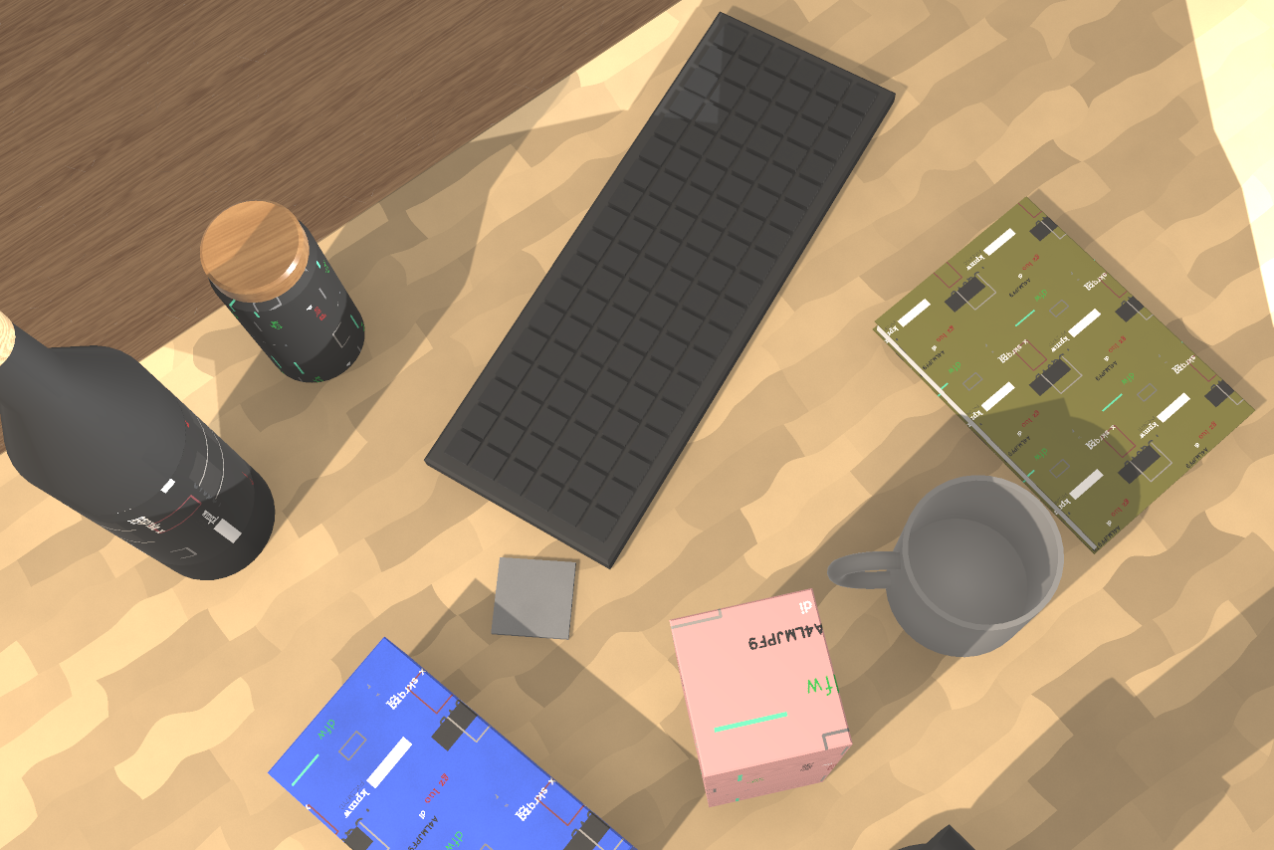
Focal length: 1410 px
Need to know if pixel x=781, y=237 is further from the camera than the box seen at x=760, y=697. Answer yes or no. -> yes
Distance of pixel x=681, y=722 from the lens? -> Depth: 0.801 m.
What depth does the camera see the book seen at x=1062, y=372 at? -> Roughly 0.840 m from the viewpoint.
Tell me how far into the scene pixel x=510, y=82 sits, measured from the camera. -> 1.755 m from the camera.
